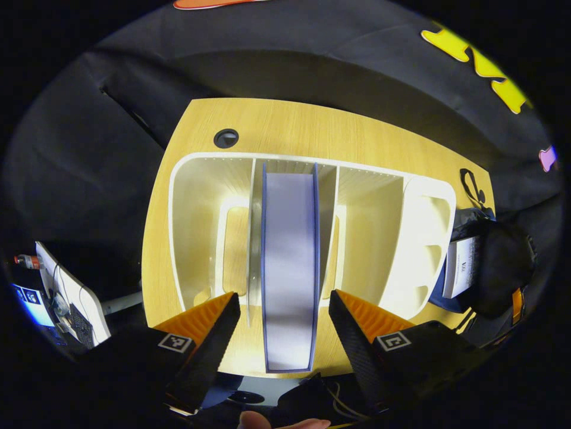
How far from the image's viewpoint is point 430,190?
173mm

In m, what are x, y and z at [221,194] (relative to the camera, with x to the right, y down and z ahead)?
(-0.097, -0.034, 0.273)

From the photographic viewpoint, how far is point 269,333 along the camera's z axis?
9.0 cm

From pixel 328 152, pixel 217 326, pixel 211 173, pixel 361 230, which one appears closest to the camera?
pixel 217 326

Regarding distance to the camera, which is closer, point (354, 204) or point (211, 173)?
point (211, 173)

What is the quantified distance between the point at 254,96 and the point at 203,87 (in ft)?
0.430

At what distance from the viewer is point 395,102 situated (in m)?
0.308

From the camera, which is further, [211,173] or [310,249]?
[211,173]

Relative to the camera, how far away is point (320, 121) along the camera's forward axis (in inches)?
15.10

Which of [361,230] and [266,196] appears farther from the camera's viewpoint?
[361,230]

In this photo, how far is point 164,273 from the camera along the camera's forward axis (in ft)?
0.965

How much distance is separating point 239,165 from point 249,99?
0.339 metres

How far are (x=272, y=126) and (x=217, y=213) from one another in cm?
24.2

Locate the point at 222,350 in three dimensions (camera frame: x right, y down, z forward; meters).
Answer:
(-0.040, 0.096, 0.085)

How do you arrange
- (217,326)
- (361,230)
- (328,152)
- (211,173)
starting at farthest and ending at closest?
(328,152)
(361,230)
(211,173)
(217,326)

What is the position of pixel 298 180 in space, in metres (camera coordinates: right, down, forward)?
(0.007, -0.021, 0.105)

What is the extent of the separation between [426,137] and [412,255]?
0.475 meters

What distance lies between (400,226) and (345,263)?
6.98 inches

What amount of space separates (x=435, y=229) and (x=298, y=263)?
0.205m

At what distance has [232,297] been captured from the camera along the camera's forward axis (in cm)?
13.2

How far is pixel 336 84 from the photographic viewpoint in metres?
0.301

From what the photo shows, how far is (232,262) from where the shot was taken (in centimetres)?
30.7

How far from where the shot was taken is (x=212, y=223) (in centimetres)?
27.6
